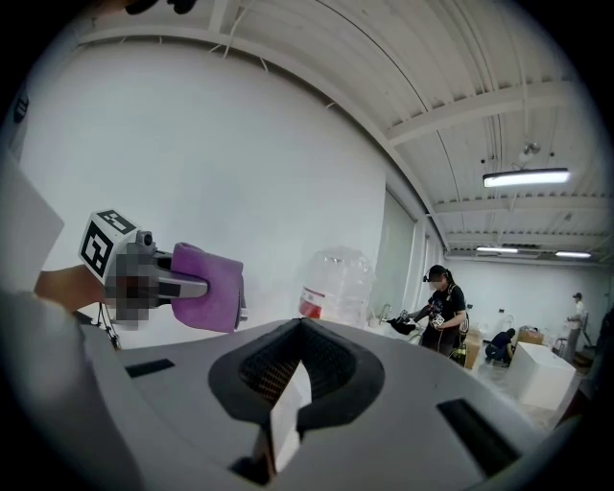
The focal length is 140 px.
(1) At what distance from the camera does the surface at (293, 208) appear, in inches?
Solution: 35.0
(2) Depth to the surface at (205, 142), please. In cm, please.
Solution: 60.7
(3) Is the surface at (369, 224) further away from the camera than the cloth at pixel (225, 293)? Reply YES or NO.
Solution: YES
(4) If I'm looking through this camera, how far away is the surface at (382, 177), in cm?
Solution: 144.8
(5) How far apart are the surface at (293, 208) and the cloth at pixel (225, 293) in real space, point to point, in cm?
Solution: 75.1
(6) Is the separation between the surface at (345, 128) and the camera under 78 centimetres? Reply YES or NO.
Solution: NO
